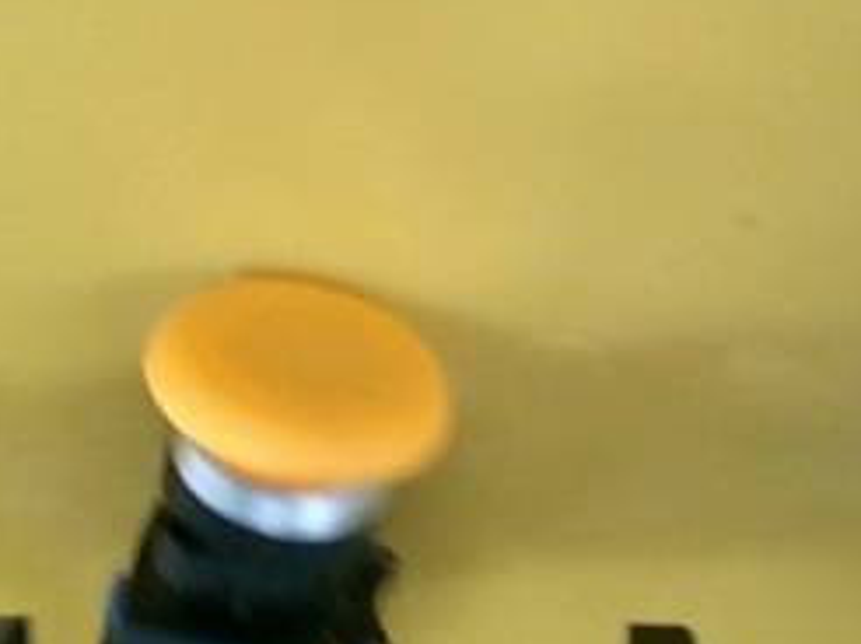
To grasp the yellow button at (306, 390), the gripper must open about 0.039 m.
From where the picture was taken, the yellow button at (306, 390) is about 0.174 m away.
